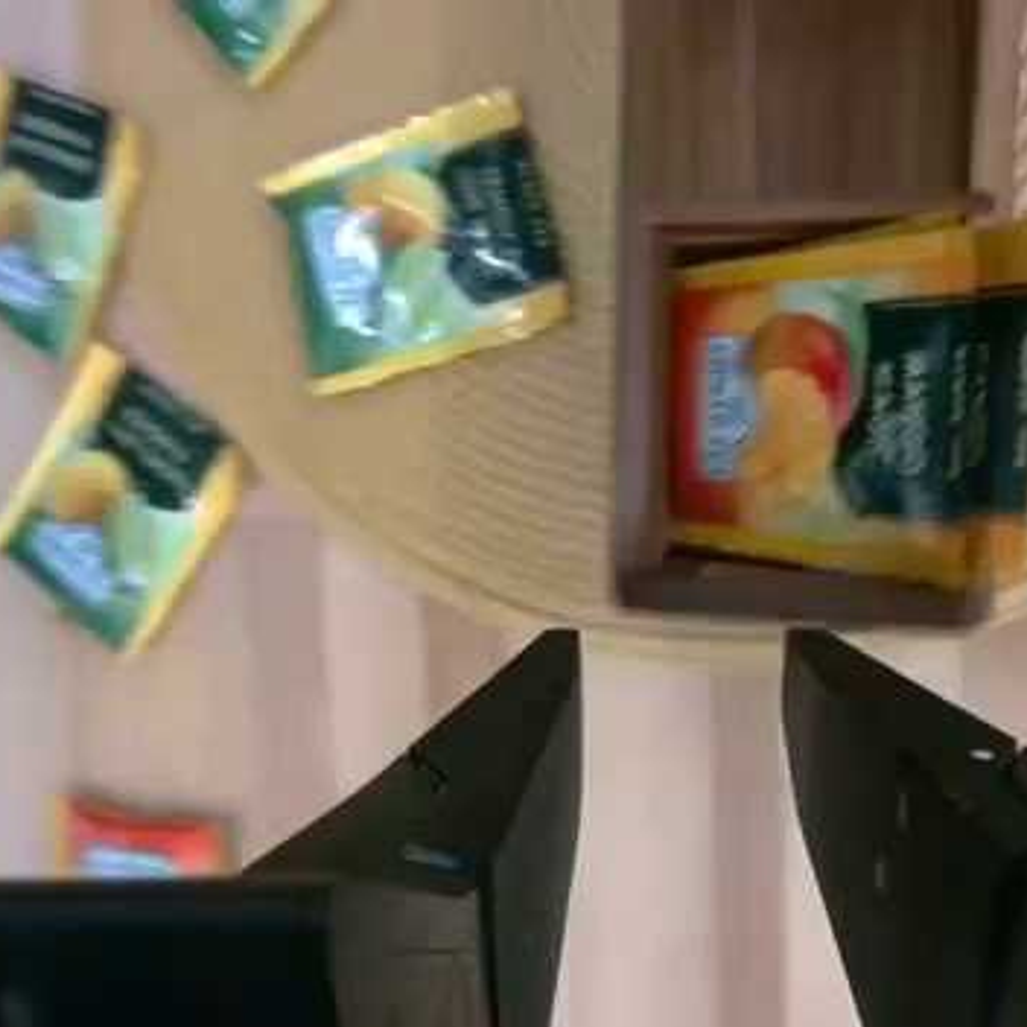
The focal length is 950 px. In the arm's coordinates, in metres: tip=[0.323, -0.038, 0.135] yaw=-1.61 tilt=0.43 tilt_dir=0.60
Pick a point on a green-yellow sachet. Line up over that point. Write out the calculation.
Green-yellow sachet: at (424, 258)
Where the gripper would land: (773, 607)
Error right in the image ~ -0.098 m
Error up in the image ~ 0.087 m
Image right, in the arm's axes = (cos(yaw), sin(yaw)) = (cos(-1.61), sin(-1.61)) = (-0.039, -0.999)
Image up, in the arm's axes = (-sin(yaw), cos(yaw)) = (0.999, -0.039)
Move = error right * image right + error up * image up = -0.098 * (-0.039, -0.999) + 0.087 * (0.999, -0.039) = (0.091, 0.095) m
Target = tip + move = (0.323, -0.038) + (0.091, 0.095) = (0.414, 0.057) m
Distance to move = sqrt(0.091**2 + 0.095**2) = 0.132 m
Already lined up (within 0.02 m)? 0.132 >= 0.02, so no
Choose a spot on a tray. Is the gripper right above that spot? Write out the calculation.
Tray: at (800, 584)
Where the gripper would land: (773, 607)
Error right in the image ~ 0.005 m
Error up in the image ~ 0.004 m
Image right, in the arm's axes = (cos(yaw), sin(yaw)) = (cos(-1.61), sin(-1.61)) = (-0.039, -0.999)
Image up, in the arm's axes = (-sin(yaw), cos(yaw)) = (0.999, -0.039)
Move = error right * image right + error up * image up = 0.005 * (-0.039, -0.999) + 0.004 * (0.999, -0.039) = (0.004, -0.005) m
Target = tip + move = (0.323, -0.038) + (0.004, -0.005) = (0.327, -0.043) m
Distance to move = sqrt(0.004**2 + (-0.005)**2) = 0.006 m
Lined up (within 0.02 m)? 0.006 < 0.02, so yes
